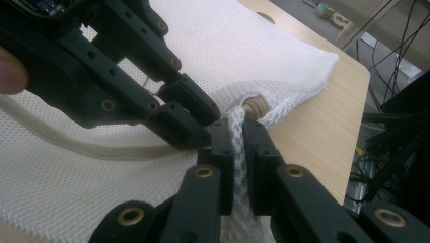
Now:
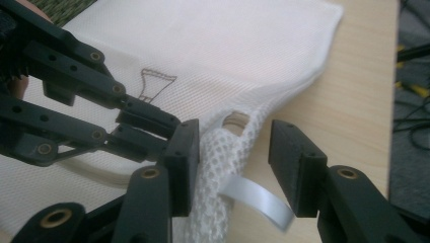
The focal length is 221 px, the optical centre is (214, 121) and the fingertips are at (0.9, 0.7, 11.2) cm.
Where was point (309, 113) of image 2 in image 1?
[293, 137]
